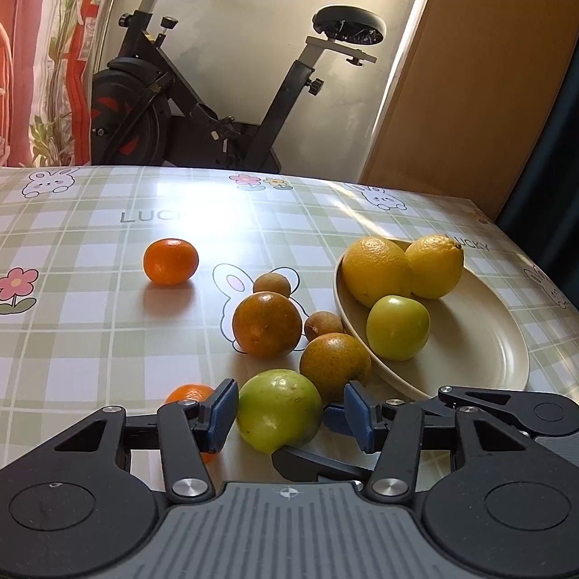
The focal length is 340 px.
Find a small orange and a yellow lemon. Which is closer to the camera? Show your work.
Small orange: at (169, 259), depth ≈ 22.4 cm
Yellow lemon: at (436, 255), depth ≈ 26.1 cm
Comparison: 22.4 < 26.1
Closer: small orange
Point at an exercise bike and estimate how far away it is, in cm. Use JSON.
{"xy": [136, 128], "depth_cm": 92.2}
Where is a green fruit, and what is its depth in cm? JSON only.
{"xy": [280, 405], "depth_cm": 14.0}
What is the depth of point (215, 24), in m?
0.89
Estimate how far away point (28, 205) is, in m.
0.27
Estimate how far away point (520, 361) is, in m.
0.24
